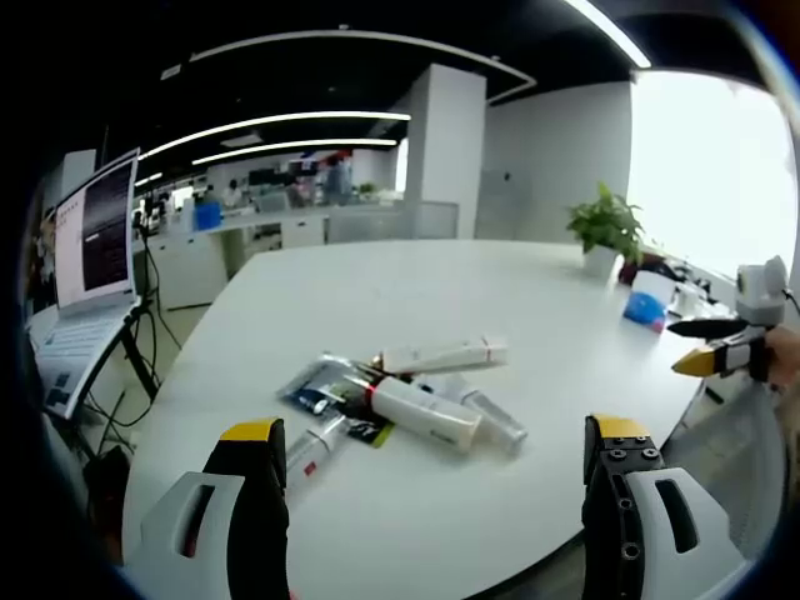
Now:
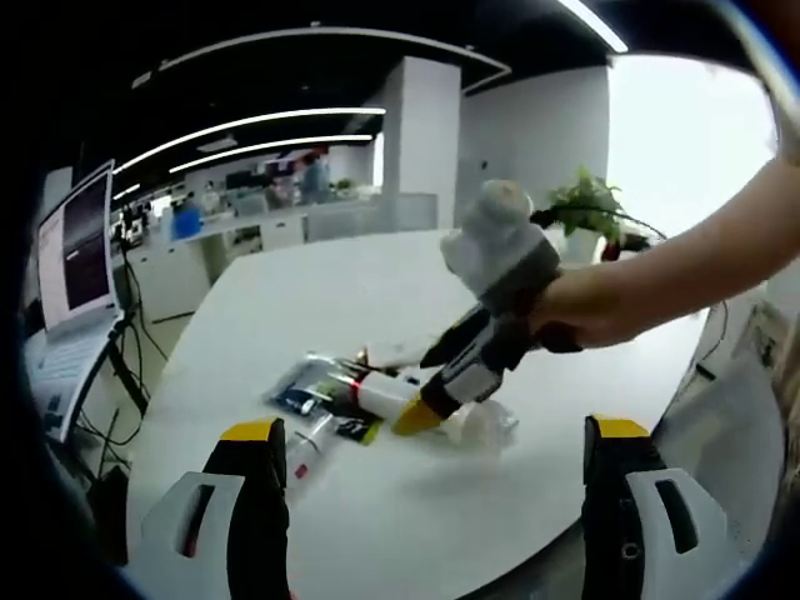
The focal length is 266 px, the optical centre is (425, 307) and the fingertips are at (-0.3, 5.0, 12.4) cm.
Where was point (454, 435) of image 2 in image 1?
[464, 443]
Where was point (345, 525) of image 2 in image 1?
[350, 524]
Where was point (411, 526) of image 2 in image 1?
[416, 529]
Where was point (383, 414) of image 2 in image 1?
[395, 419]
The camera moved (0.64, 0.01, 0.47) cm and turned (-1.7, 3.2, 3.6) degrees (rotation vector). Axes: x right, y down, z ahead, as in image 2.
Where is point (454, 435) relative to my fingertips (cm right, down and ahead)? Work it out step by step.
Match in image 1: (464, 443)
Lens distortion: small
Without the rotation = (464, 443) rotated by (1.7, -3.2, -3.6) degrees = (457, 430)
Shift in y = 430 - 435 = -5 px, too small to triangulate
Depth by eye ≈ 24.5 cm
Right of the camera ≈ 2.9 cm
Down from the camera ≈ 12.9 cm
From the fingertips = (right, down, depth) - fingertips = (2.9, 12.9, 24.5) - (-0.3, 5.0, 12.4) = (3.2, 7.9, 12.1) cm
Between the fingers? no
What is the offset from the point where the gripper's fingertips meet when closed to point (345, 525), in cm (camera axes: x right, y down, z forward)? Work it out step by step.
Match in image 1: (350, 524)
Lens distortion: too large to triangulate
Depth by eye ≈ 16.2 cm
Right of the camera ≈ -6.9 cm
Down from the camera ≈ 18.7 cm
From the fingertips = (right, down, depth) - fingertips = (-6.9, 18.7, 16.2) - (-0.3, 5.0, 12.4) = (-6.6, 13.7, 3.8) cm
Between the fingers? no
